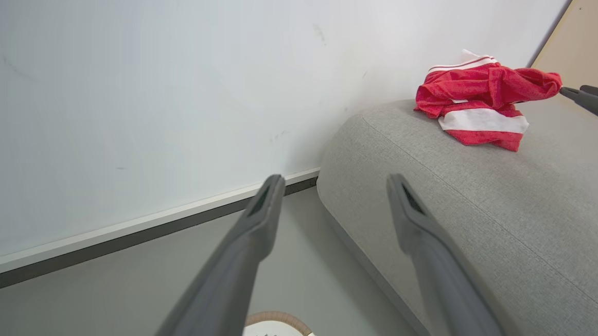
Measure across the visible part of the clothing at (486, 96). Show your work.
Physical span ≈ 15.3 cm
Opposite edges: (474, 144), (496, 60)
Span in pixels = √((496 − 474)² + (144 − 60)²) = 87 px
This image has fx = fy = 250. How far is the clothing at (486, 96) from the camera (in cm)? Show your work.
Depth = focal length × physical span / span in pixels = 250 × 15.3 / 87 = 44.0 cm
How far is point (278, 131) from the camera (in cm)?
57.4
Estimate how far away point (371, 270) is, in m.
0.52
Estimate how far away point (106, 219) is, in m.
0.45
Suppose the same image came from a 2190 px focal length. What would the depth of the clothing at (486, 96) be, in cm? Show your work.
Depth = focal length × physical span / span in pixels = 2190 × 15.3 / 87 = 385.1 cm
